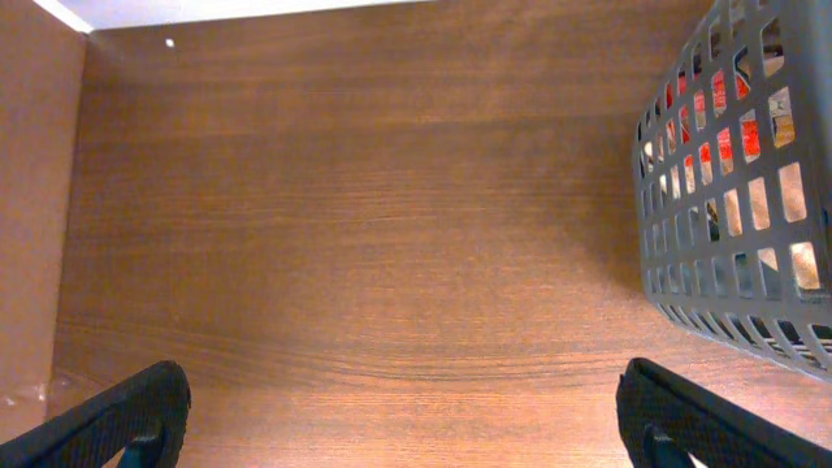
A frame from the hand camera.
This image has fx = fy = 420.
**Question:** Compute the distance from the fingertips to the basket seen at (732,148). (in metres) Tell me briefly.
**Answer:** approx 0.233 m

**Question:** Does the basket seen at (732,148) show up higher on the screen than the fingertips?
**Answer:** yes

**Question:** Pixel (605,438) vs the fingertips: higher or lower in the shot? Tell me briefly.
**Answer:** Pixel (605,438) is lower in the shot.

